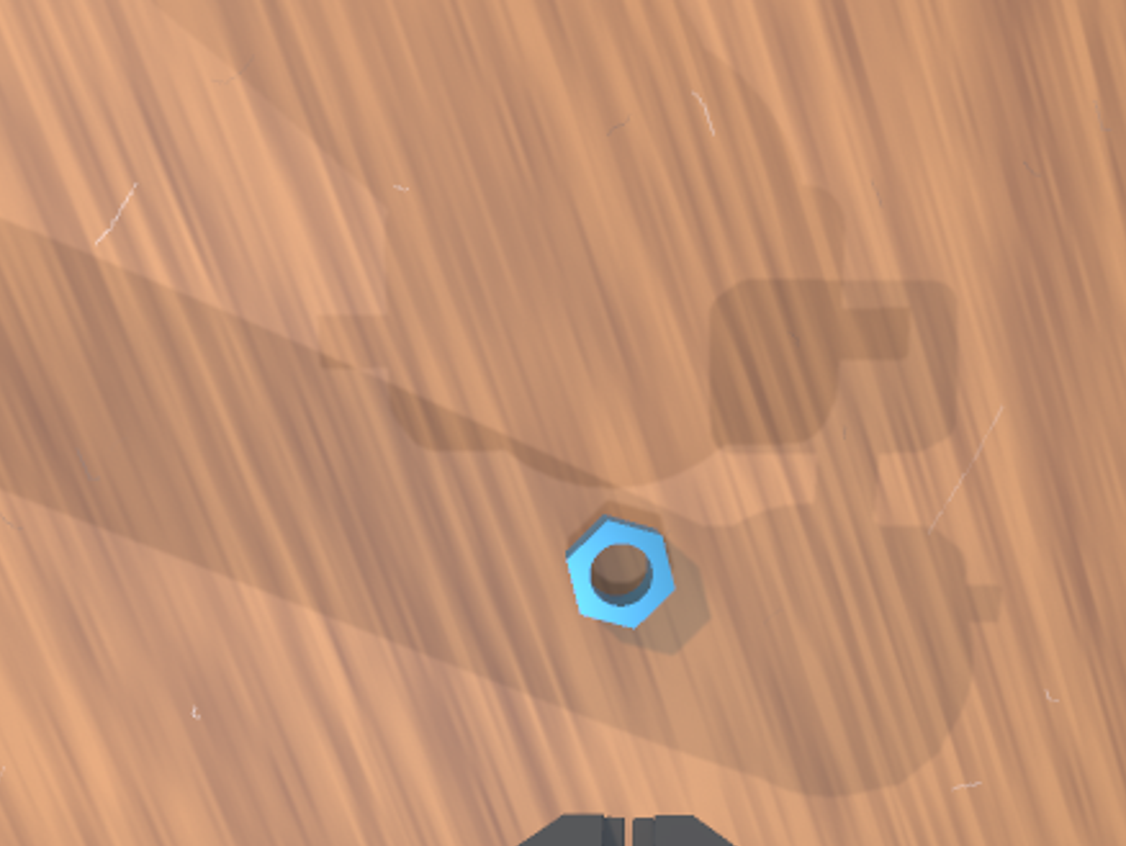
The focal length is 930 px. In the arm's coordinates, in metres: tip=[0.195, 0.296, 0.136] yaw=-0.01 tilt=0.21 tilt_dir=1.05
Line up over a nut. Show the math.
Nut: pixel (623, 603)
Spot straight below the gripper: (575, 578)
Gap right in the picture ~ 0.013 m
Gap up in the picture ~ -0.008 m
Picture right, in the arm's axes = (cos(yaw), sin(yaw)) = (cos(-0.01), sin(-0.01)) = (1.000, -0.010)
Picture up, in the arm's axes = (-sin(yaw), cos(yaw)) = (0.010, 1.000)
Move = gap right * picture right + gap up * picture up = 0.013 * (1.000, -0.010) + (-0.008) * (0.010, 1.000) = (0.013, -0.008) m
Target = tip + move = (0.195, 0.296) + (0.013, -0.008) = (0.208, 0.288) m
Distance to move = sqrt(0.013**2 + (-0.008)**2) = 0.015 m
Lined up before moving (within 0.02 m)? 0.015 < 0.02, so yes
